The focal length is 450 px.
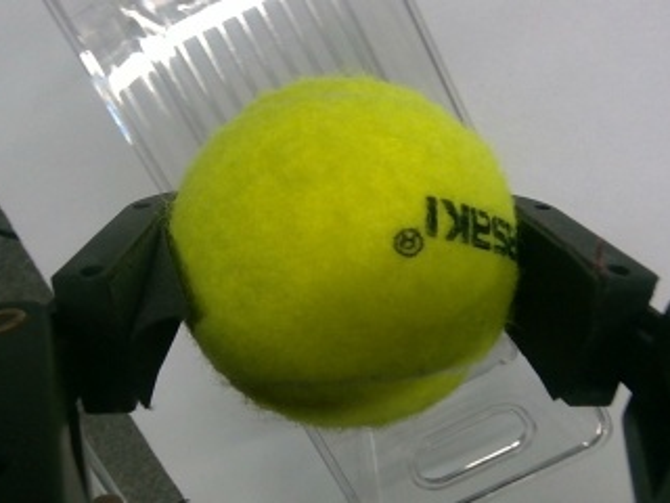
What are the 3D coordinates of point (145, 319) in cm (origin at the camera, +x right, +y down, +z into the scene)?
(-3.3, 1.2, 7.8)

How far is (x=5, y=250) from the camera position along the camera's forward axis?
92.5 centimetres

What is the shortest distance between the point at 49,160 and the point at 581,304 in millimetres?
230

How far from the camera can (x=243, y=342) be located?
8.0 cm

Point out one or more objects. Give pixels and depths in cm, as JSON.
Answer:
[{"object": "tennis ball", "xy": [344, 246], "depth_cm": 7.4}]

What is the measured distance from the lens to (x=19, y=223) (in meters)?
0.217

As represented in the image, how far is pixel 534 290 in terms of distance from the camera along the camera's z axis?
0.095 m

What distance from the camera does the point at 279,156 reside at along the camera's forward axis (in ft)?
0.258

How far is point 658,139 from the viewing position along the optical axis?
0.221 meters

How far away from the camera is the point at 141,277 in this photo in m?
0.081

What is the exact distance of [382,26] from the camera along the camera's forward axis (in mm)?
206

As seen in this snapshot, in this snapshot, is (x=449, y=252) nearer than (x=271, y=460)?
Yes

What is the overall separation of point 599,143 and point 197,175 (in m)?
0.205

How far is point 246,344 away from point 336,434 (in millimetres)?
185

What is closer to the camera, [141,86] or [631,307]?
[631,307]

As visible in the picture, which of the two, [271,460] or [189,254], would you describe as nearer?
[189,254]

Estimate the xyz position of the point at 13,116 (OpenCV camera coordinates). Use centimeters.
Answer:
(-15.3, -6.4, 20.7)
